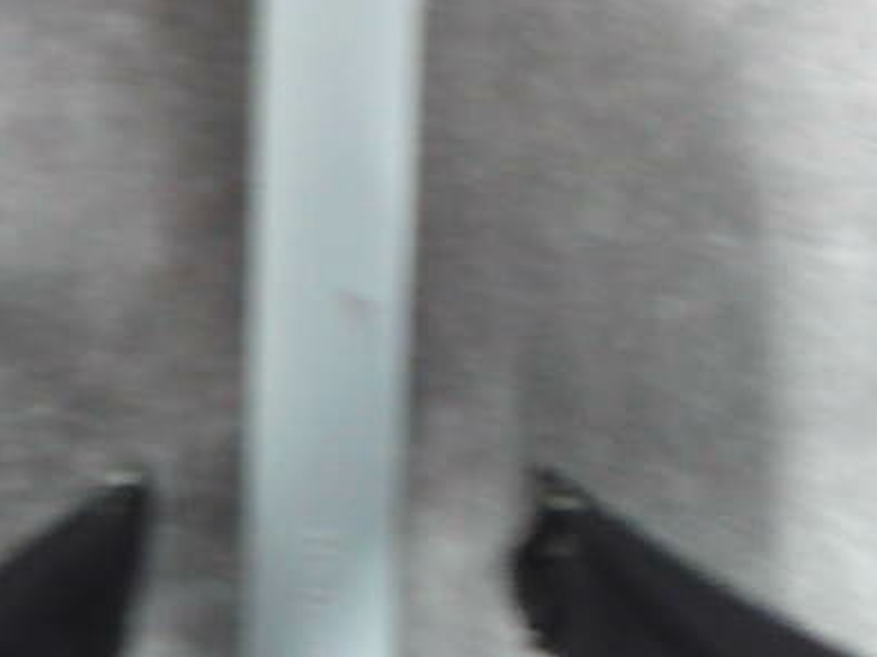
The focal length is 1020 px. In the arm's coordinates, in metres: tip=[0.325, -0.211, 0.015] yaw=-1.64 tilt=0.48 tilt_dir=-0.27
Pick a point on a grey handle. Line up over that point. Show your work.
Grey handle: pixel (326, 326)
Spot straight below the gripper: (337, 508)
Gap right in the picture ≈ -0.003 m
Gap up in the picture ≈ 0.023 m
Picture right, in the arm's axes = (cos(yaw), sin(yaw)) = (cos(-1.64), sin(-1.64)) = (-0.069, -0.998)
Picture up, in the arm's axes = (-sin(yaw), cos(yaw)) = (0.998, -0.069)
Move = gap right × picture right + gap up × picture up = -0.003 × (-0.069, -0.998) + 0.023 × (0.998, -0.069) = (0.023, 0.001) m
Target = tip + move = (0.325, -0.211) + (0.023, 0.001) = (0.348, -0.210) m
Length of the move = √(0.023² + 0.001²) = 0.023 m
Already lined up (within 0.02 m)? 0.023 ≥ 0.02, so no
